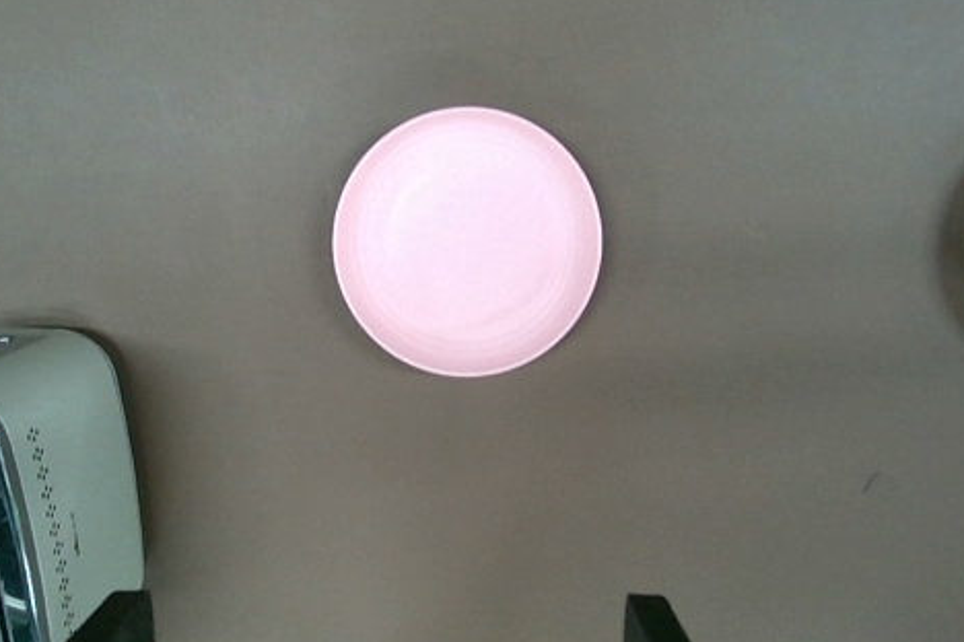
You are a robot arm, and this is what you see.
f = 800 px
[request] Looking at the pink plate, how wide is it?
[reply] Maybe 7.8 inches.
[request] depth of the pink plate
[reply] Roughly 24.0 inches from the viewpoint.
